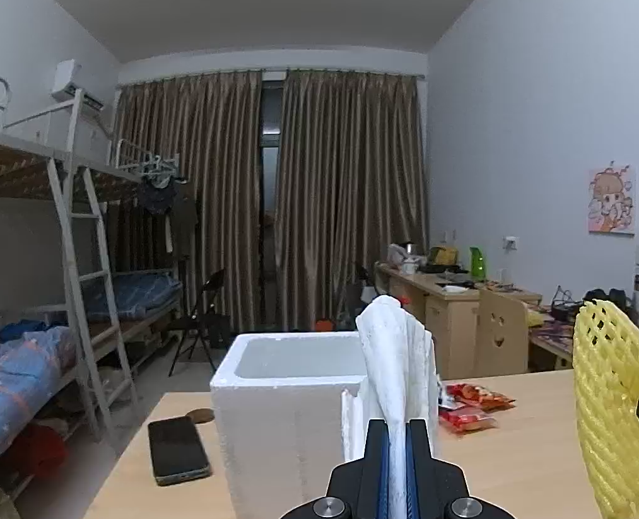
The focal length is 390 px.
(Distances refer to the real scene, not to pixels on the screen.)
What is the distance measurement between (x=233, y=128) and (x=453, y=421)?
3.644 meters

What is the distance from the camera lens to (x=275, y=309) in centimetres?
388.1

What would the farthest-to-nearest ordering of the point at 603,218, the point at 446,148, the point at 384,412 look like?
1. the point at 446,148
2. the point at 603,218
3. the point at 384,412

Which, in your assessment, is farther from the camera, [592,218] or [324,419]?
[592,218]

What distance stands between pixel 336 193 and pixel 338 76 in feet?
4.044

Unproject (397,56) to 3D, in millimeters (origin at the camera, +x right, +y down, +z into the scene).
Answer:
(699, -2184, 3673)

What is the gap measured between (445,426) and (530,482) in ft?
0.560

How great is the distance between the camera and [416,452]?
0.091 m

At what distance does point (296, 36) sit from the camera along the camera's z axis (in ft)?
11.246

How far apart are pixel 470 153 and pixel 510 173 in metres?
0.649

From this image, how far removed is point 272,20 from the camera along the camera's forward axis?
3.117 metres

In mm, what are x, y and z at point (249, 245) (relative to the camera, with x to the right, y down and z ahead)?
(-672, -144, 3701)

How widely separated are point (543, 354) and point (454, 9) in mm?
3057

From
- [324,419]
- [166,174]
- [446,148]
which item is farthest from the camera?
[446,148]

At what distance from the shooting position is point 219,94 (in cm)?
358.4

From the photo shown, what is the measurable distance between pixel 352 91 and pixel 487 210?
1991 mm

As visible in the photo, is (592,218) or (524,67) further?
(524,67)

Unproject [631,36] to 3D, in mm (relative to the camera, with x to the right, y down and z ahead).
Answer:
(1177, -1028, 1023)

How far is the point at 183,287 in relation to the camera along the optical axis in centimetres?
362.4

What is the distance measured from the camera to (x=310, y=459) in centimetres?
30.6

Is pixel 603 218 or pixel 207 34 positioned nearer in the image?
pixel 603 218

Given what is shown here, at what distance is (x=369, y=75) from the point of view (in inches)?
143.84

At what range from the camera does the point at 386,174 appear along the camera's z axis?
3707 millimetres
